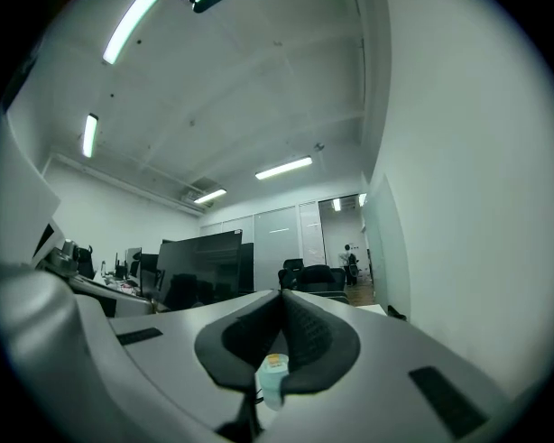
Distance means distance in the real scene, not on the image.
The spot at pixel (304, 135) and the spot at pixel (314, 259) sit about 310 centimeters from each other.
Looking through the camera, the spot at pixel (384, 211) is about 222 centimeters away.
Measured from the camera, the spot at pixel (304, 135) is 309 centimeters away.
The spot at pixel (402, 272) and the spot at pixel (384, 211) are 117 centimeters apart.
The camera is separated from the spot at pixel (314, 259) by 317 centimeters.
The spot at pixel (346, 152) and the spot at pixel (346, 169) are 59 centimeters apart.
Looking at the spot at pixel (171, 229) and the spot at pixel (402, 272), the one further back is the spot at pixel (171, 229).
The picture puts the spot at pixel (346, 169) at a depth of 338 centimeters.
